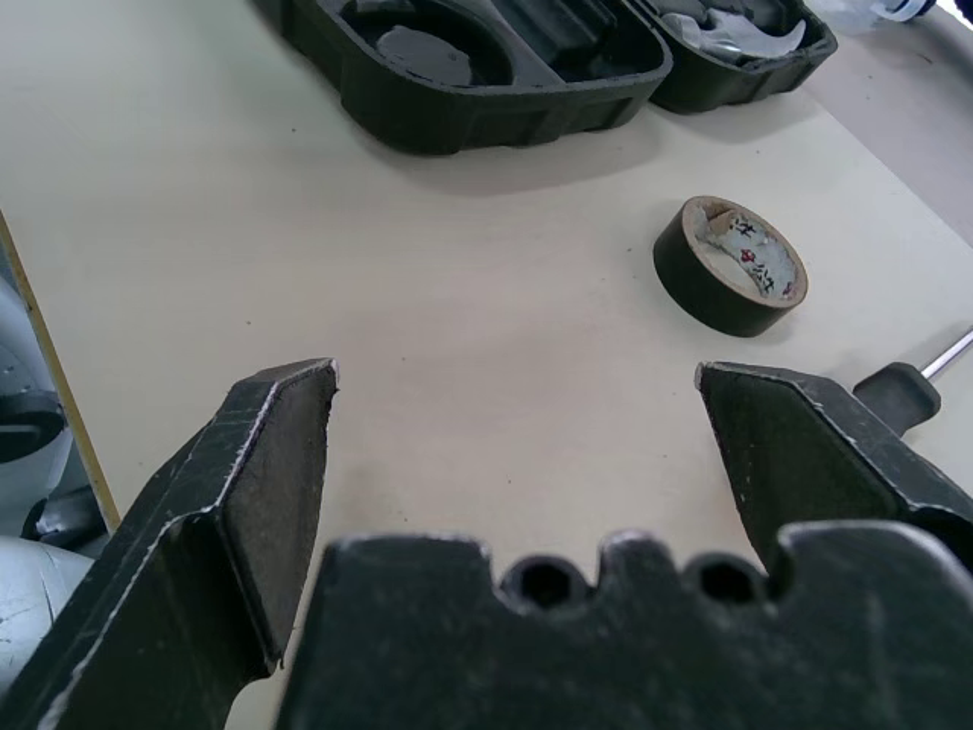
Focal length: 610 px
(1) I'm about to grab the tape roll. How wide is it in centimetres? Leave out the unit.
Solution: 4.9
